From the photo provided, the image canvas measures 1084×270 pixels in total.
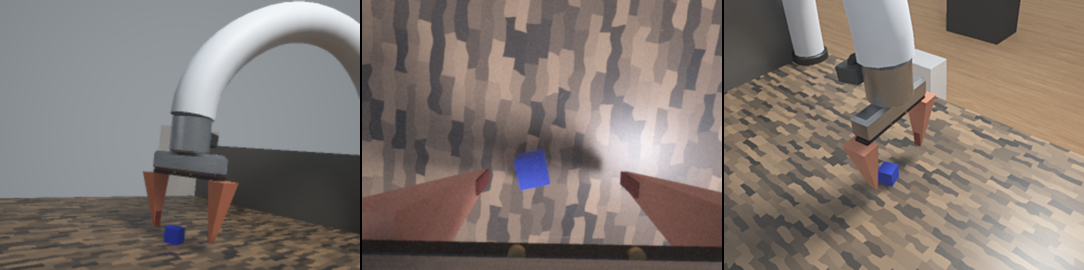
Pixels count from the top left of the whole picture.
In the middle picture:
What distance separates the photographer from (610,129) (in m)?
0.161

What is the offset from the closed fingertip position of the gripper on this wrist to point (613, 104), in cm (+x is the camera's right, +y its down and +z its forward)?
(5.5, -6.2, 1.3)

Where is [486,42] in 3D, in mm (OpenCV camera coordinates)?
(-48, -80, 152)

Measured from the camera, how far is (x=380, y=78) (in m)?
0.155

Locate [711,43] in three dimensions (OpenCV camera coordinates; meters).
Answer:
(0.148, -0.080, 0.153)

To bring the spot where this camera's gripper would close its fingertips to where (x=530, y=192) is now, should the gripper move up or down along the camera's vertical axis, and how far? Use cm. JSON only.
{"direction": "down", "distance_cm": 2.1}

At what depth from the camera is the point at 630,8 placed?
14.9cm

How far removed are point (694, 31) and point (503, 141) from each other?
19.3 centimetres

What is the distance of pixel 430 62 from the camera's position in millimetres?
153

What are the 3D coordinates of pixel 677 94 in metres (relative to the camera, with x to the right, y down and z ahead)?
(0.122, -0.036, 0.157)

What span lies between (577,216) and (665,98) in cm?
13.6

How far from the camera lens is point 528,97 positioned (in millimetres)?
157

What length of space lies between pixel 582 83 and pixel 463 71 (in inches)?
4.21

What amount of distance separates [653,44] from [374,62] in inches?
9.62

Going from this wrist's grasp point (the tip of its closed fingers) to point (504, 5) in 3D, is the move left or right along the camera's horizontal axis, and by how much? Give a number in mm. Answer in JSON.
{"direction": "left", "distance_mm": 42}

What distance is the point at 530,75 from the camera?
155mm

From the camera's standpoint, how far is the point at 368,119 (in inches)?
6.24

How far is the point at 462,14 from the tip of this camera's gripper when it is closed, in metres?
0.158

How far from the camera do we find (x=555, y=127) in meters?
0.160

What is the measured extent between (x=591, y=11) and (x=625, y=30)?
34 mm

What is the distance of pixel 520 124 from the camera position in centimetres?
16.0
